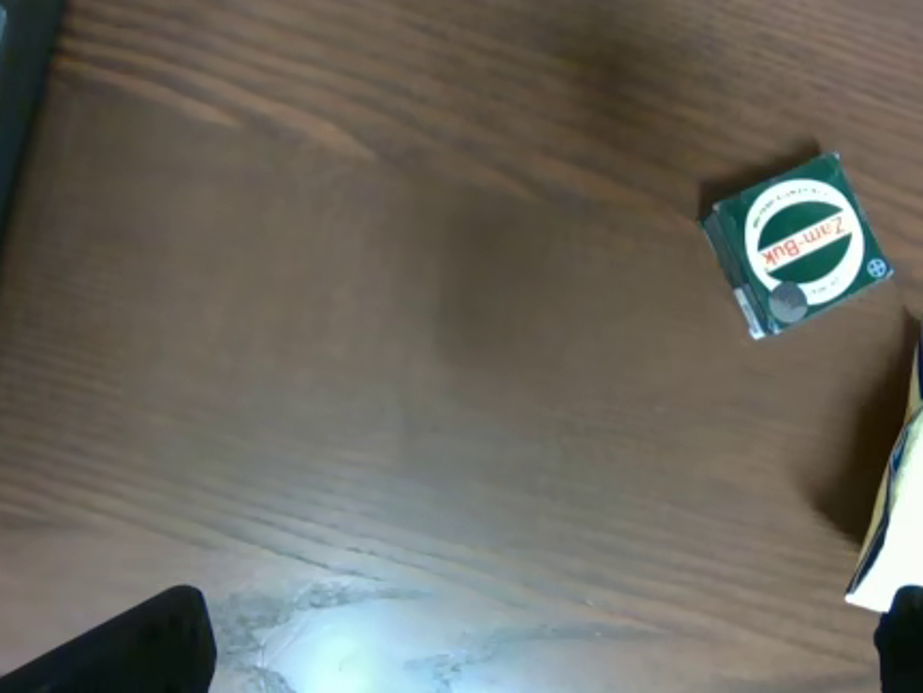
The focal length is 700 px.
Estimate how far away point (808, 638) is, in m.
0.320
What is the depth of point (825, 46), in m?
0.339
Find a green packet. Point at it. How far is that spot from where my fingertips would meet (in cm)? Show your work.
Where the fingertips would meet: at (533, 628), depth ≈ 9.5 cm
Green packet: at (788, 232), depth ≈ 30.6 cm
Ahead = object depth - fingertip depth = 30.6 - 9.5 = 21.1 cm
Right of the fingertips ≈ 11.0 cm
Down from the fingertips ≈ -9.9 cm
Total distance = √(ahead² + right² + down²) = √(21.1² + 11.0² + (-9.9)²) = 25.8 cm
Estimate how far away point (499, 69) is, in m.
0.320
